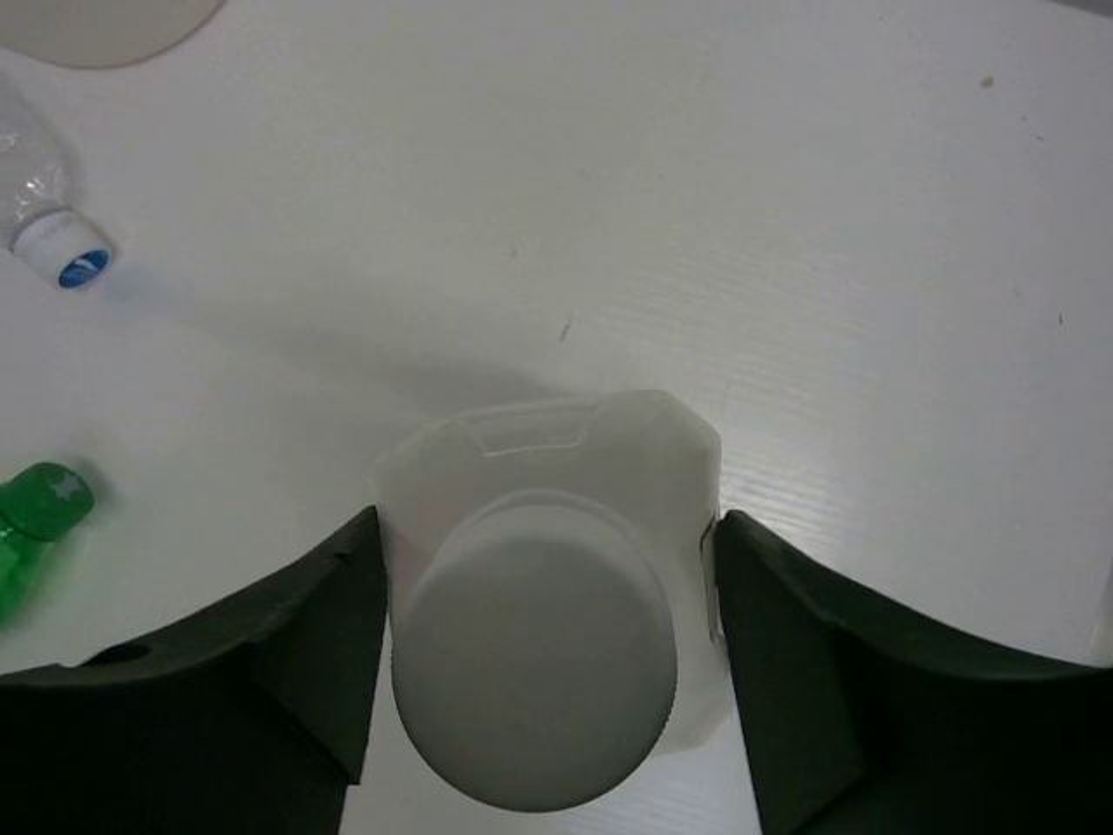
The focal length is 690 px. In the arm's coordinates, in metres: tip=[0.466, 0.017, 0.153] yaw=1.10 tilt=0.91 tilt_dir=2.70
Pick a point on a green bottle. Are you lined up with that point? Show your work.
Green bottle: at (47, 496)
Where the gripper would land if it went straight down: (556, 525)
Error right in the picture: about -0.221 m
Error up in the picture: about 0.002 m
Picture right, in the arm's axes = (cos(yaw), sin(yaw)) = (cos(1.10), sin(1.10)) = (0.454, 0.891)
Picture up, in the arm's axes = (-sin(yaw), cos(yaw)) = (-0.891, 0.454)
Move = error right * picture right + error up * picture up = -0.221 * (0.454, 0.891) + 0.002 * (-0.891, 0.454) = (-0.102, -0.196) m
Target = tip + move = (0.466, 0.017) + (-0.102, -0.196) = (0.364, -0.179) m
Length of the move = sqrt((-0.102)^2 + (-0.196)^2) = 0.221 m
Lined up (within 0.02 m)? 0.221 >= 0.02, so no
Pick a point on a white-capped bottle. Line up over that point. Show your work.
White-capped bottle: at (47, 235)
Where the gripper would land if it went straight down: (556, 525)
Error right in the picture: about -0.230 m
Error up in the picture: about 0.115 m
Picture right, in the arm's axes = (cos(yaw), sin(yaw)) = (cos(1.10), sin(1.10)) = (0.454, 0.891)
Picture up, in the arm's axes = (-sin(yaw), cos(yaw)) = (-0.891, 0.454)
Move = error right * picture right + error up * picture up = -0.230 * (0.454, 0.891) + 0.115 * (-0.891, 0.454) = (-0.207, -0.153) m
Target = tip + move = (0.466, 0.017) + (-0.207, -0.153) = (0.259, -0.136) m
Length of the move = sqrt((-0.207)^2 + (-0.153)^2) = 0.257 m
Lined up before the move (within 0.02 m)? 0.257 >= 0.02, so no
